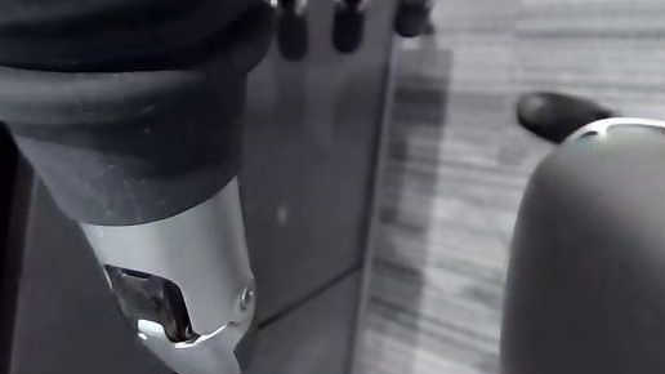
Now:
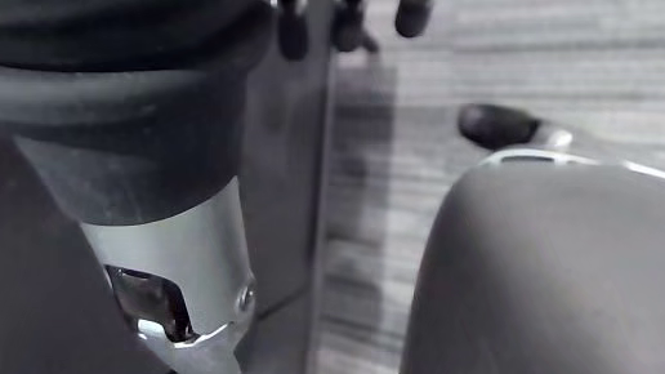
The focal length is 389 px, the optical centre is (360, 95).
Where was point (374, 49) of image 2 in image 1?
[430, 32]
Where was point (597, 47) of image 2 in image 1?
out of view
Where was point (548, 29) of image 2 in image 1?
[624, 15]
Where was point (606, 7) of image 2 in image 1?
out of view
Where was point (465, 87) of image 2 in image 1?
[526, 73]
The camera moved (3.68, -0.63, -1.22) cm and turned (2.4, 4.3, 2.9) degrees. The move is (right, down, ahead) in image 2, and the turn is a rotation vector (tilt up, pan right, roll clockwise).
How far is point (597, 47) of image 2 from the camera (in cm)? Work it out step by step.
Match in image 1: out of view, so can't triangulate
Estimated depth ≈ 54.6 cm
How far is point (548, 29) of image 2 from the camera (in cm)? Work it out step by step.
Match in image 1: (624, 15)
Lens distortion: small
Corrected for the turn = (624, 15) rotated by (-2.4, -4.3, -2.9) degrees = (578, 23)
Parallax in x = 578 - 548 = 30 px
Pixels from centre = 578 - 360 = 218 px
Depth = (focal length * move right - pixels from centre * move ahead) / parallax = (389 * 3.68 - 218 * (-1.22)) / 30 = (1431.52 - (-265.96)) / 30 = 1697.48 / 30 = 56.6 cm
